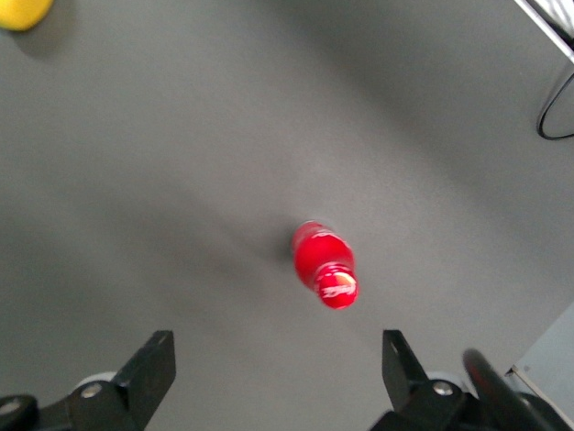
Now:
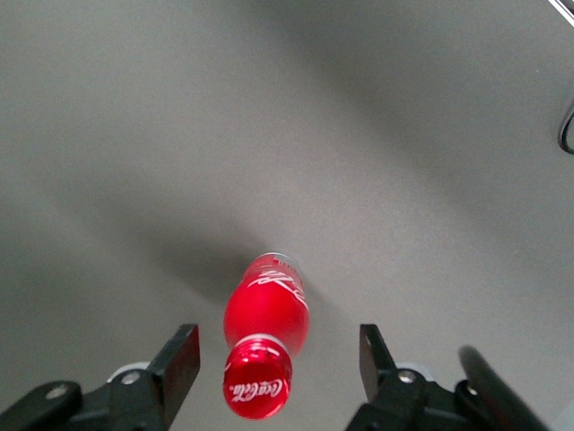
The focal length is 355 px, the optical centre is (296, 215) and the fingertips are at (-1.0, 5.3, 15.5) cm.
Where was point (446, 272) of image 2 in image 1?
[448, 234]
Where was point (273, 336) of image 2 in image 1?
[339, 262]
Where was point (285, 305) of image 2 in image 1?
[340, 246]
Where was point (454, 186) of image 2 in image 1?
[454, 166]
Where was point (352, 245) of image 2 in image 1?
[375, 213]
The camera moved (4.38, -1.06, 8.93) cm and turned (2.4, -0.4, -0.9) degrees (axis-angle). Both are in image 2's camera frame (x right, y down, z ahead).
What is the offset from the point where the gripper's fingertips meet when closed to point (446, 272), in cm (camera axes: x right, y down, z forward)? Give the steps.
Same point in image 1: (448, 234)
Lens distortion: small
Without the rotation = (448, 234) rotated by (-2.4, 0.4, 0.9) degrees = (451, 251)
Parallax in y = 251 − 272 = -21 px
Pixels from centre = 251 − 215 = 36 px
Depth = (focal length × move down − pixels from centre × move ahead) ÷ parallax = (355 × (-1.06) − 36 × 8.93) ÷ (-21) = (-376.3 − 321.48) ÷ (-21) = -697.78 ÷ (-21) = 33.2 cm
Right of the camera = (x − centre x) × depth ÷ focal length = (446 − 296) × 33.2 ÷ 355 = 14.0 cm
Down from the camera = (y − centre y) × depth ÷ focal length = (272 − 215) × 33.2 ÷ 355 = 5.3 cm
Offset = (right, down, depth) − fingertips = (14.0, 5.3, 33.2) − (-1.0, 5.3, 15.5) = (15.0, 0.0, 17.7) cm
Between the fingers? no
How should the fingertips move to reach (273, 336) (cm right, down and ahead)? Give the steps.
Same point in image 1: (339, 262)
Lens distortion: small
Without the rotation = (339, 262) rotated by (-2.4, 0.4, 0.9) degrees = (341, 278)
Parallax in x = 341 − 273 = 68 px
Pixels from centre = 341 − 296 = 45 px
Depth = (focal length × move right − pixels from centre × move ahead) ÷ parallax = (355 × 4.38 − 45 × 8.93) ÷ 68 = (1554.9 − 401.85) ÷ 68 = 1153.05 ÷ 68 = 17.0 cm
Right of the camera = (x − centre x) × depth ÷ focal length = (273 − 296) × 17.0 ÷ 355 = -1.1 cm
Down from the camera = (y − centre y) × depth ÷ focal length = (336 − 215) × 17.0 ÷ 355 = 5.8 cm
Offset = (right, down, depth) − fingertips = (-1.1, 5.8, 17.0) − (-1.0, 5.3, 15.5) = (-0.1, 0.5, 1.5) cm
Between the fingers? maybe
